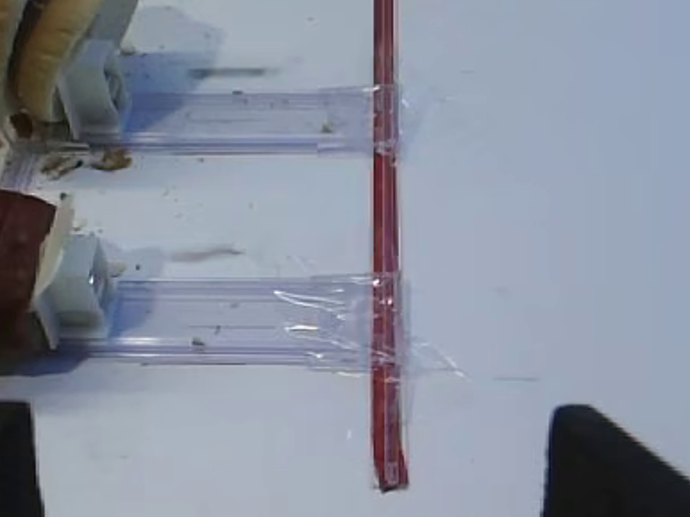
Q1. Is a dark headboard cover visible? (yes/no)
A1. no

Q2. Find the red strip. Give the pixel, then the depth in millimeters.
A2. (x=385, y=167), 357 mm

